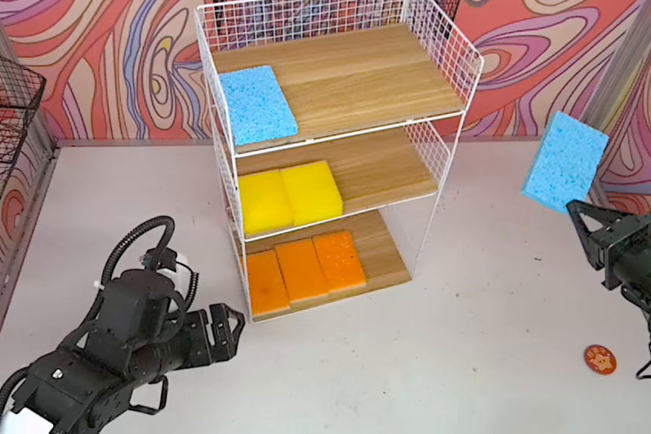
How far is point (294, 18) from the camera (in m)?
0.768
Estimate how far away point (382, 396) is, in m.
0.880
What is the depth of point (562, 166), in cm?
72.6
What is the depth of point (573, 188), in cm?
72.3
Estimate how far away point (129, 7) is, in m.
1.036
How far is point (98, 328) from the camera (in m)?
0.551
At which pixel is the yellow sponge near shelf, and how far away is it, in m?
(265, 205), 0.779 m
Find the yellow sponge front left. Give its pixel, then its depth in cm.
(311, 189), 79.4 cm
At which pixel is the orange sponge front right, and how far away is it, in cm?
(338, 255), 101.0 cm
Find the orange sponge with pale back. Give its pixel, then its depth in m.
(269, 296), 0.962 m
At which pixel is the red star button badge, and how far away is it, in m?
(596, 356), 0.924 m
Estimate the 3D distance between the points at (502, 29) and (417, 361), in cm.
64.5
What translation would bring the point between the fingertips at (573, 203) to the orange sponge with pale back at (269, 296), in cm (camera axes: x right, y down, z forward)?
-40.0, 16.2, 23.8
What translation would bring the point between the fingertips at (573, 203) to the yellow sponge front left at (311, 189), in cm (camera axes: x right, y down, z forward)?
-33.5, -1.9, 7.1
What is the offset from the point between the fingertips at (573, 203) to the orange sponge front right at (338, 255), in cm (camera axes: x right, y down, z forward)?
-27.8, 9.8, 28.7
